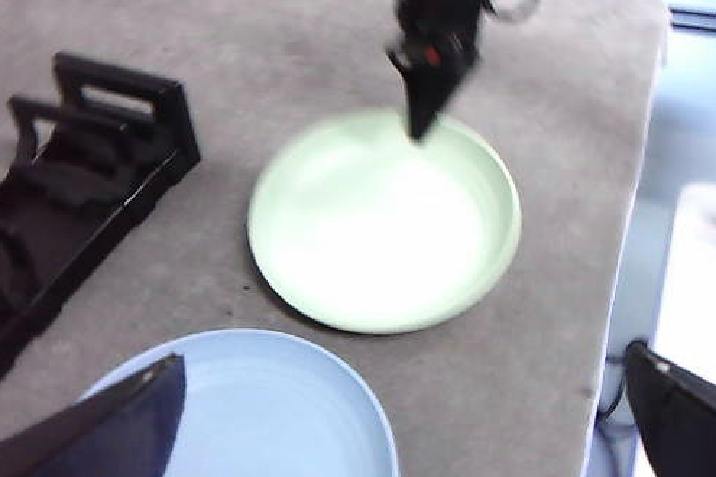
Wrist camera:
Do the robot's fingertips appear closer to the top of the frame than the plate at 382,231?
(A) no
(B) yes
A
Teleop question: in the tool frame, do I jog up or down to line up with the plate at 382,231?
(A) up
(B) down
B
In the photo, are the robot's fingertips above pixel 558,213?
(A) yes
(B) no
B
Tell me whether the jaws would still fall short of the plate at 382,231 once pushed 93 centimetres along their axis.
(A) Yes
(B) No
B
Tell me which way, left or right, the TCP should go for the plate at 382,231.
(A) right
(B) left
B
